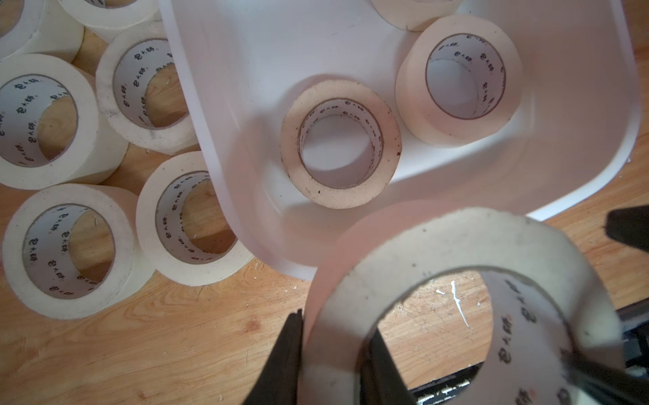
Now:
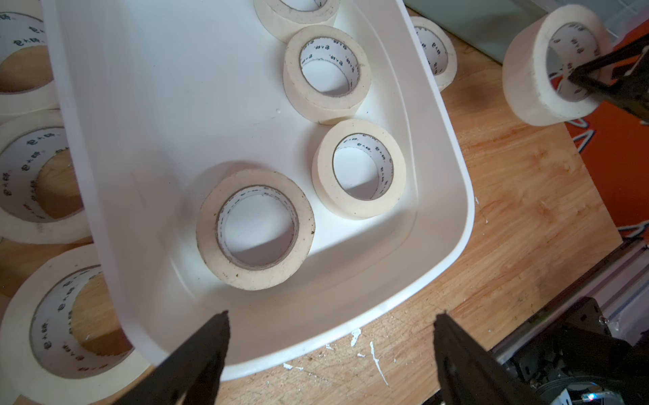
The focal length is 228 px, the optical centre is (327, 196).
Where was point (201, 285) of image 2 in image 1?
[283, 202]
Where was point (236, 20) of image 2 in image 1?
out of view
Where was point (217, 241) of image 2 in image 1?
[300, 156]
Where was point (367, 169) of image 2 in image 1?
[464, 89]
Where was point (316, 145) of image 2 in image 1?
[404, 56]
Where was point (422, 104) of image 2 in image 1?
out of view
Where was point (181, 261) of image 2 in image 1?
[266, 173]
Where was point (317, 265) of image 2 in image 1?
[398, 194]
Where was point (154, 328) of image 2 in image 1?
[251, 224]
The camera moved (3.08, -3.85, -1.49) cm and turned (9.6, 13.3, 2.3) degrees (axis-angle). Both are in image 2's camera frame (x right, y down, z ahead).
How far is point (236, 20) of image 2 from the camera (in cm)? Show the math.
In image 1: out of view, so can't triangulate
Depth ~ 30.3 cm
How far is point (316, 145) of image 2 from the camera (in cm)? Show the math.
In image 1: (404, 56)
Lens distortion: small, but non-square pixels can throw off triangulation
Depth ~ 30.2 cm
